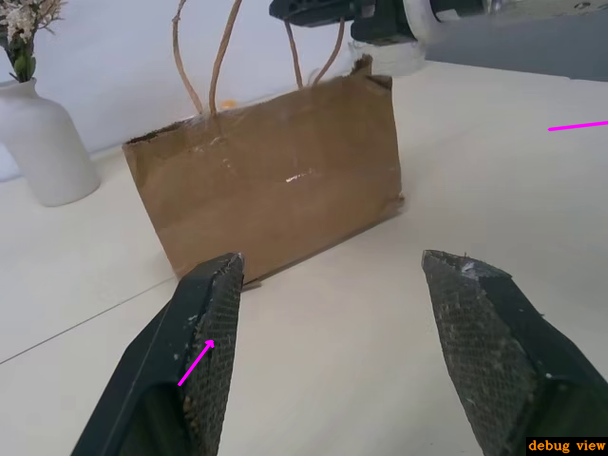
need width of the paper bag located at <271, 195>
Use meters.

0.125m

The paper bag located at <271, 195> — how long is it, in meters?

0.199m

